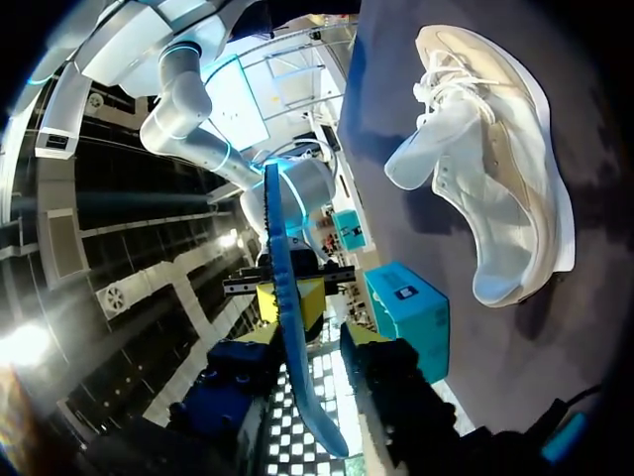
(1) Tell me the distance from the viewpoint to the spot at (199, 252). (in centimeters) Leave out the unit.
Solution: 547.9
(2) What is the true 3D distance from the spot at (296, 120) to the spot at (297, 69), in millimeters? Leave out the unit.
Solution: 1655
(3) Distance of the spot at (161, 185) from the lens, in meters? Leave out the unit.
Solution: 4.358
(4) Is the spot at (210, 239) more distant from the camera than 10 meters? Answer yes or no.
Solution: no
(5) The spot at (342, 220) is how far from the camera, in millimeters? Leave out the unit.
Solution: 1593
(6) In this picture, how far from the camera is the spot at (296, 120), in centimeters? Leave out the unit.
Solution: 400.2
